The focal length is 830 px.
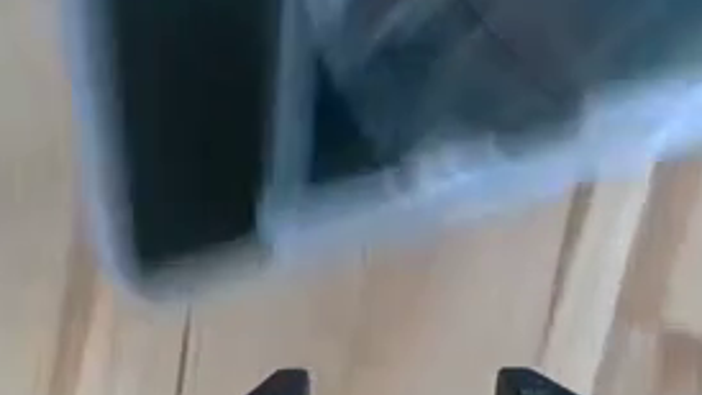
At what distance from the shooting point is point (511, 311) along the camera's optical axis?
146 millimetres

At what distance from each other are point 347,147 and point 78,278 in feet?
0.168

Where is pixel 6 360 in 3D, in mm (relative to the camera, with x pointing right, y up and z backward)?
(-59, -28, -139)

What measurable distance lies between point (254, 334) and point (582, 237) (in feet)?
0.196

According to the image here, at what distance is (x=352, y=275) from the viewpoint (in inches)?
5.66

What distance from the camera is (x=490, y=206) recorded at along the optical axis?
5.72 inches

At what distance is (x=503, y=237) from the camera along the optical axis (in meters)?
0.146

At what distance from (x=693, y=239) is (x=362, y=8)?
0.232ft

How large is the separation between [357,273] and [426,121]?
0.094 ft

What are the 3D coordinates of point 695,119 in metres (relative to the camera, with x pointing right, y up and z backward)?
(0.060, 0.013, -0.147)

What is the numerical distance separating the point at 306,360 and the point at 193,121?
0.045 m

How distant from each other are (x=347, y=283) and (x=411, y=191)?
0.019 m

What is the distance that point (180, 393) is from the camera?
142 mm

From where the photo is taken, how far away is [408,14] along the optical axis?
0.144m

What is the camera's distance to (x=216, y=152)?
5.60 inches

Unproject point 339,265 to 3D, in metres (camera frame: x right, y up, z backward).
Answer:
(-0.002, -0.012, -0.144)

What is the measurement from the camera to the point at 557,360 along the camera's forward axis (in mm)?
146

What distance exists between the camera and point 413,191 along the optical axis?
144mm
